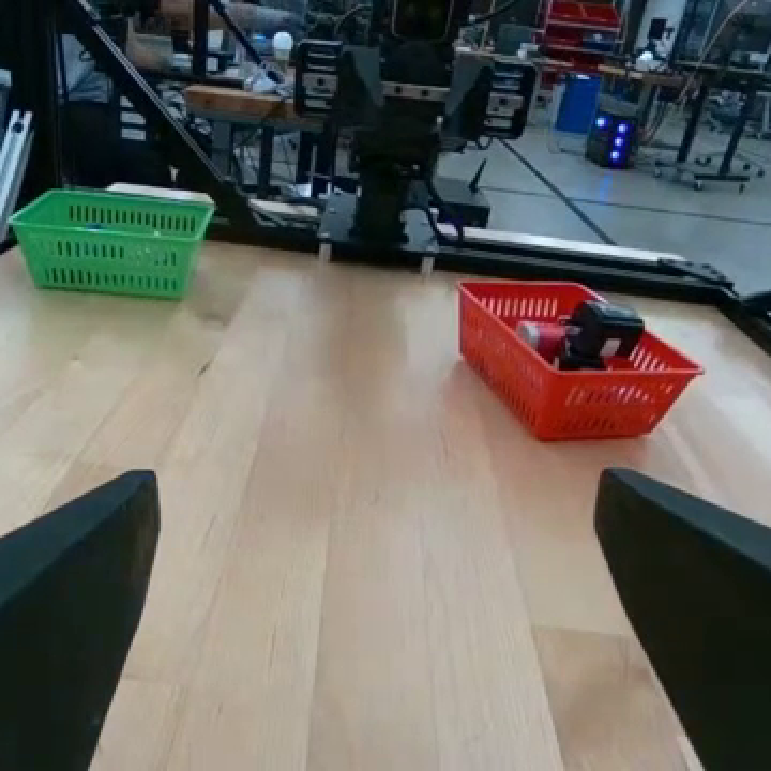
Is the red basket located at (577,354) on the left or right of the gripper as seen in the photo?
right
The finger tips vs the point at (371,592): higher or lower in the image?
higher
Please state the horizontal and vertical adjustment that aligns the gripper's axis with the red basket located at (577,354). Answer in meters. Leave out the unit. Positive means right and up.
0.163, -0.094
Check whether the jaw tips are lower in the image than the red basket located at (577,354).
yes
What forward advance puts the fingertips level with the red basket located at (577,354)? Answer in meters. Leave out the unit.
0.358
